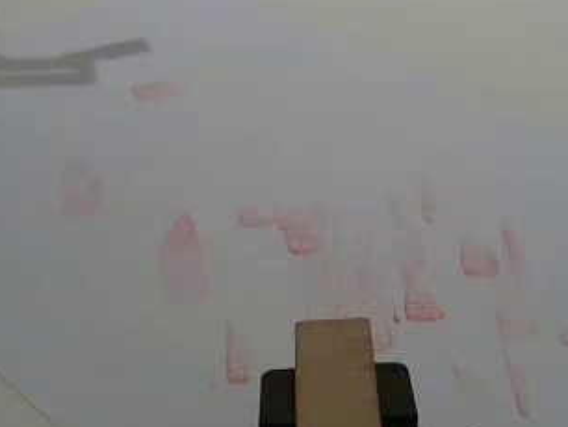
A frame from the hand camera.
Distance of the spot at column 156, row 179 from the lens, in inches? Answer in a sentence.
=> The range from the camera to the spot at column 156, row 179 is 10.1 in.
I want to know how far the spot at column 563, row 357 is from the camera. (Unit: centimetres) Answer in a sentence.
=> The z-distance from the camera to the spot at column 563, row 357 is 20.7 cm.
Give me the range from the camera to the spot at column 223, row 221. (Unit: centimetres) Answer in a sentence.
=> Seen from the camera, the spot at column 223, row 221 lies at a depth of 24.3 cm.
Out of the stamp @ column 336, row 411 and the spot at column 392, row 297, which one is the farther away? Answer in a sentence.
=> For the stamp @ column 336, row 411 versus the spot at column 392, row 297, the deeper object is the spot at column 392, row 297.
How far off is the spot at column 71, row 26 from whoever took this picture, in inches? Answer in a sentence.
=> The range from the camera to the spot at column 71, row 26 is 12.7 in.
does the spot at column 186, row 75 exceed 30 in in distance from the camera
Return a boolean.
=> False
